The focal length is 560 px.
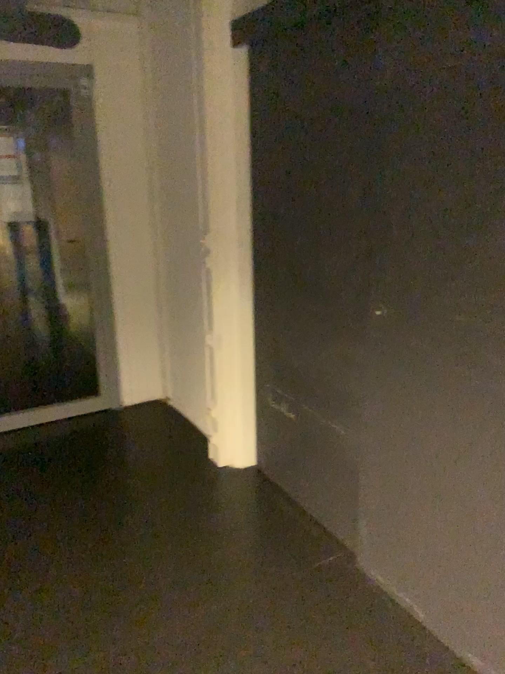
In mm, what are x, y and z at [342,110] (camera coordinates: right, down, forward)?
(308, -745, 1918)

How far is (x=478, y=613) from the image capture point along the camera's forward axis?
1.67 metres

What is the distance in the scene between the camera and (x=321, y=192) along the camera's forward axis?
6.89 feet

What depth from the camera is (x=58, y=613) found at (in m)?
2.00

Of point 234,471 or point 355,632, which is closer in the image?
point 355,632

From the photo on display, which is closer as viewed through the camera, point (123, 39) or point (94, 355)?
point (123, 39)

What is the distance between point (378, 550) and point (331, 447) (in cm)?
43

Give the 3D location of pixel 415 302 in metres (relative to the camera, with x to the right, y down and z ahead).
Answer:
(0.50, -0.08, 1.71)

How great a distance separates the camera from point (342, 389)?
2.16 meters

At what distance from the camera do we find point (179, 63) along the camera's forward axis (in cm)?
285

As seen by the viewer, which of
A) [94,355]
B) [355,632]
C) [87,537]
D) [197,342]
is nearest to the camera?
[355,632]

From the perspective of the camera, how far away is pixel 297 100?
2.14 metres

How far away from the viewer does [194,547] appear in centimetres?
233

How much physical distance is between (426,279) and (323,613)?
4.01ft

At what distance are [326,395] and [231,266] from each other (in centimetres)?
79

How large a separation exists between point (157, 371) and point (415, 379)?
2.35m

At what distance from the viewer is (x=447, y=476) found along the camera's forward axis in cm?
170

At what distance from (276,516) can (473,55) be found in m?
1.95

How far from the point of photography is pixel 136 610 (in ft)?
6.58

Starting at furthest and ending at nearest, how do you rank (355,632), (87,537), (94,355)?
(94,355)
(87,537)
(355,632)

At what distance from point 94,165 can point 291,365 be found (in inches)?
70.4

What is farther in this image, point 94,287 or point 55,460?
point 94,287

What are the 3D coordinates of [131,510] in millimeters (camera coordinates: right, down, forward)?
(-552, 833, 2590)
